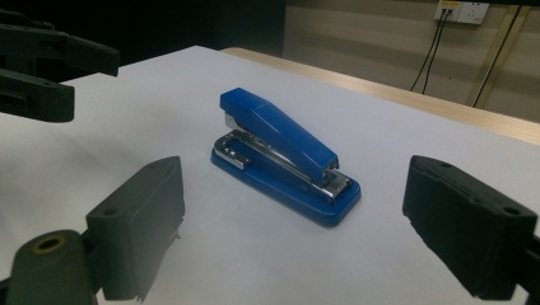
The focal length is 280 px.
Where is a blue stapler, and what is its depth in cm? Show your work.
Position in the image: (269, 153)
Edges: (225, 123), (356, 201)
Span in the image = √((356 - 225)² + (201 - 123)²) = 152 px
True span ≈ 13.1 cm
Depth = focal length · true span / span in the image = 280 · 13.1 / 152 = 24.1 cm
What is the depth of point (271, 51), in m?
1.28
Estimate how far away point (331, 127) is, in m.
0.30
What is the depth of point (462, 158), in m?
0.25
